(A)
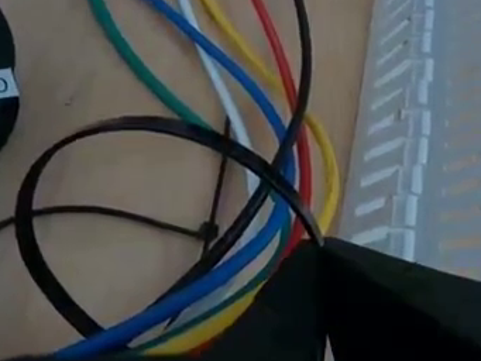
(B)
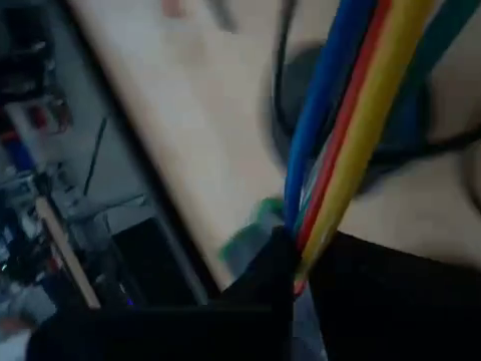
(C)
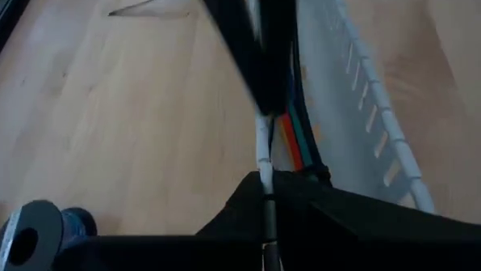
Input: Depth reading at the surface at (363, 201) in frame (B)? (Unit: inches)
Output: 6.6
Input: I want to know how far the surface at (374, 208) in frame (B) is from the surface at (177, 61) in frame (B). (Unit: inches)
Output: 7.3
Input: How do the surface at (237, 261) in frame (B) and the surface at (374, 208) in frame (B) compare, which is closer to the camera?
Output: surface at (374, 208) in frame (B)
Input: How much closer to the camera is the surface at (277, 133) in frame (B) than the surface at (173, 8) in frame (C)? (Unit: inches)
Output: 6.7
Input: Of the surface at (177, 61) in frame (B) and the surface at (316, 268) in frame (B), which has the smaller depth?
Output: surface at (316, 268) in frame (B)
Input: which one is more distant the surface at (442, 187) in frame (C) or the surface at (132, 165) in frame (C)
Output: surface at (132, 165) in frame (C)
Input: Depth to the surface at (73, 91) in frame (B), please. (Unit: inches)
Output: 132.2
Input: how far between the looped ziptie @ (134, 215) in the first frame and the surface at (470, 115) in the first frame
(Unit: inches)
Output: 6.7
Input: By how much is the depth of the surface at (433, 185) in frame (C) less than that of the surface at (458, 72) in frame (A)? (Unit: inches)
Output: 3.3
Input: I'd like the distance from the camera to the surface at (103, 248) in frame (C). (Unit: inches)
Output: 1.3
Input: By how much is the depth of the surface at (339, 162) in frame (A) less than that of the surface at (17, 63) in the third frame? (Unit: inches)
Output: 6.0
